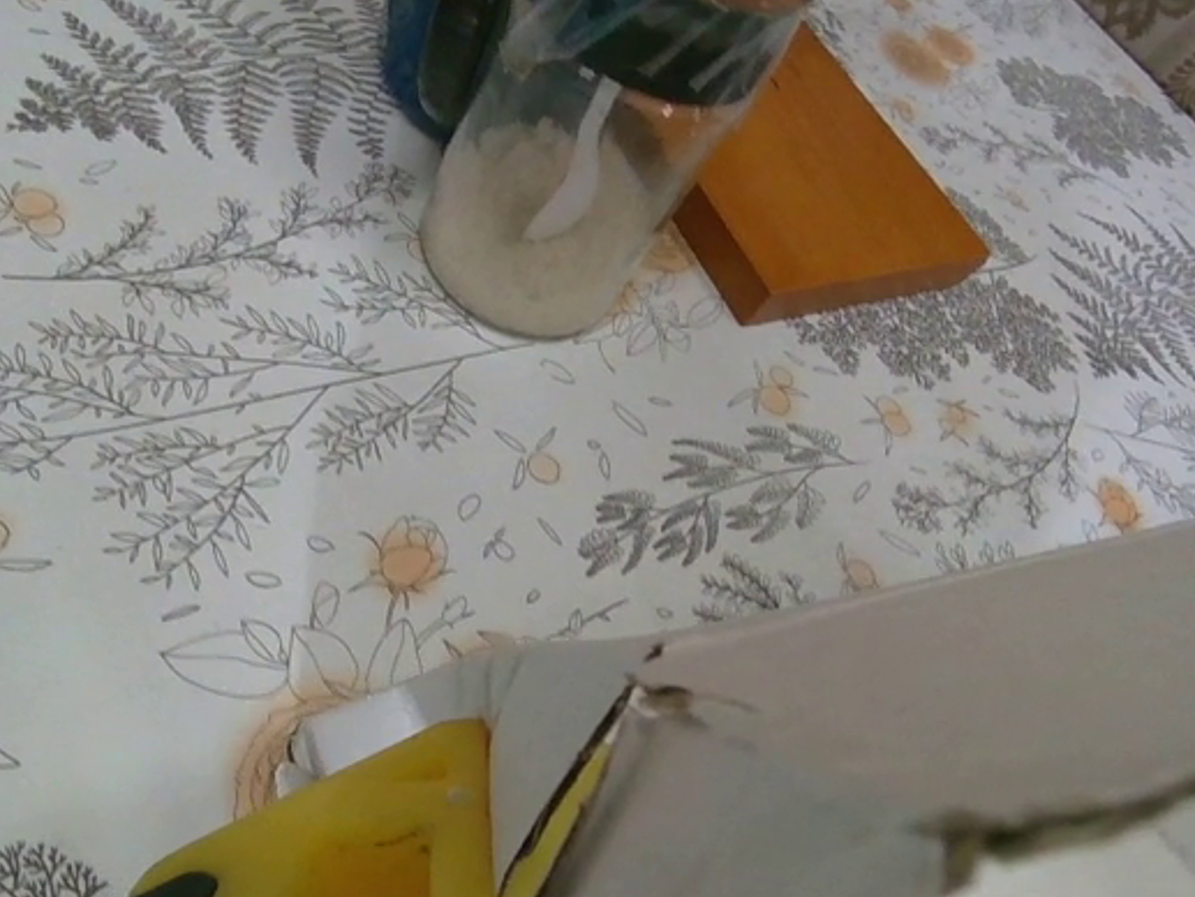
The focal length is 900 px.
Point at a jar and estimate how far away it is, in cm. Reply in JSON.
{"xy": [648, 26], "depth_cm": 18.2}
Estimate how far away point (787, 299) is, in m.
0.29
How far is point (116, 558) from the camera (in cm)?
19.3
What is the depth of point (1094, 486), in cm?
31.6
